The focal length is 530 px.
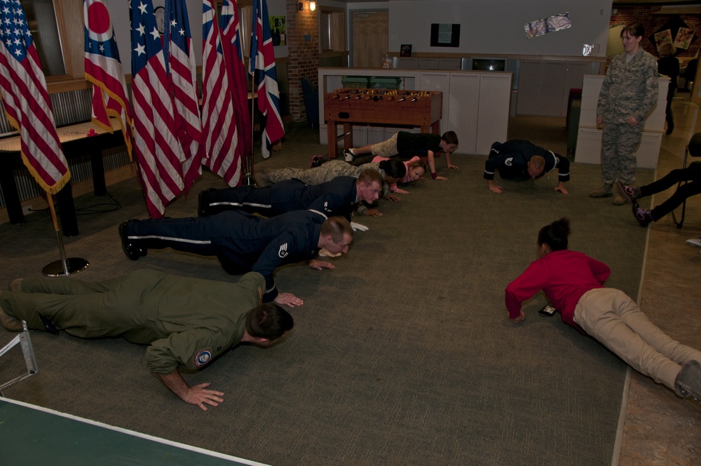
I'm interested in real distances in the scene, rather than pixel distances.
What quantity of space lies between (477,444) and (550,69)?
36.7 feet

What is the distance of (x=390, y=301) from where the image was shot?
12.7 ft

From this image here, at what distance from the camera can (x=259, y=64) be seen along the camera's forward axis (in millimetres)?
5809

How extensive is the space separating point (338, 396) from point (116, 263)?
259 centimetres

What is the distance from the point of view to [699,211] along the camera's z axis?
5.92m

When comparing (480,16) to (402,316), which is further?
(480,16)

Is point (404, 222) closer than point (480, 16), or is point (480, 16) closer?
point (404, 222)

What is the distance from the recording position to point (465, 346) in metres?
3.34

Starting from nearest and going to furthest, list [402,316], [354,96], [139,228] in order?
[402,316] → [139,228] → [354,96]

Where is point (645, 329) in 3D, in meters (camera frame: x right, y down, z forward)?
(1.72, 0.56, 3.06)

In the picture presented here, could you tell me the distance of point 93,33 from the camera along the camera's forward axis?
171 inches

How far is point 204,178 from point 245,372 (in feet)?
14.7

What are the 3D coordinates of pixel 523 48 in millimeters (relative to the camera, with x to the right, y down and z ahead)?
(3958, -4214, 12031)

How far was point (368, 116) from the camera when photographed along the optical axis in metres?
7.85

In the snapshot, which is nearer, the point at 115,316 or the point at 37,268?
the point at 115,316

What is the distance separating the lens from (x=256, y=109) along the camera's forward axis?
8.54 metres

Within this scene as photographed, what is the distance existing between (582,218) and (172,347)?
14.8 feet

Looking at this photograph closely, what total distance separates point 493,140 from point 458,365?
5929mm

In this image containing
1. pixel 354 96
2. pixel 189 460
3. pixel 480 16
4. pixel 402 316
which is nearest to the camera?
pixel 189 460

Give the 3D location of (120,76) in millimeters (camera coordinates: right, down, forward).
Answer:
(-1998, -1363, 4590)

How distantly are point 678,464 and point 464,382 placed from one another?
3.49 feet

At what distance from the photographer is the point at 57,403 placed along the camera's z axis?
9.25ft

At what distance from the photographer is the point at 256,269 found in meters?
3.44
